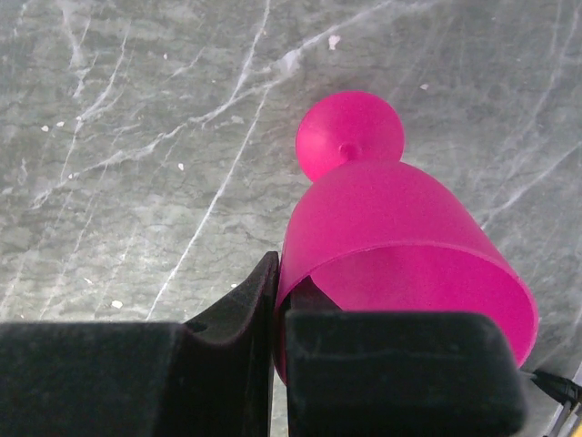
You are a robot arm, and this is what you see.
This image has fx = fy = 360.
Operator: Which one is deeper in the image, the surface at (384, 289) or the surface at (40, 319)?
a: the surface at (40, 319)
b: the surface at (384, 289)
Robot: a
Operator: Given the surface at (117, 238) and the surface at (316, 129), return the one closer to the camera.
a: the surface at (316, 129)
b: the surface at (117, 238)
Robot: a
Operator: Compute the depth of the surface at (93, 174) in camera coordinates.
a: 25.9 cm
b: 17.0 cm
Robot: a
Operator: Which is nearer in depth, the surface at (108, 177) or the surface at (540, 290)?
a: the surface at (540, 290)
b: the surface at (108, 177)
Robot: b
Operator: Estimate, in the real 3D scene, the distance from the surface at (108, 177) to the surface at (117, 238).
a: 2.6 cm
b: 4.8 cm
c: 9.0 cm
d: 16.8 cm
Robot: b
